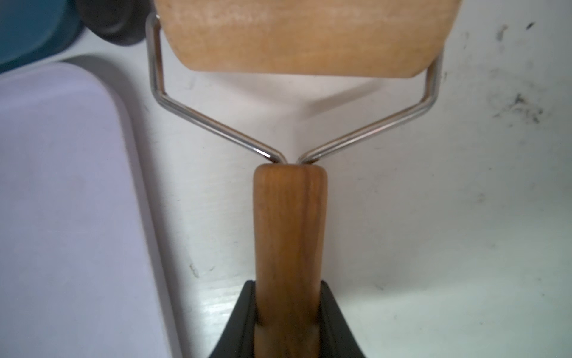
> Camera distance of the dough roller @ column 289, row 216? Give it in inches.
I'd say 2.6 inches.
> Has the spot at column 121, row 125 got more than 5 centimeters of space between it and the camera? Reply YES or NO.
YES
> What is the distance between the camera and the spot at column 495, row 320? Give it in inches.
4.1 inches, roughly.
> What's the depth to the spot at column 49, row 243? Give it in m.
Looks like 0.116 meters.
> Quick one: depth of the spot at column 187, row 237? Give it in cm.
Somewhere near 11.1 centimeters.
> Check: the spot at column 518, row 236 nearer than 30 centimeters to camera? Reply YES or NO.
YES
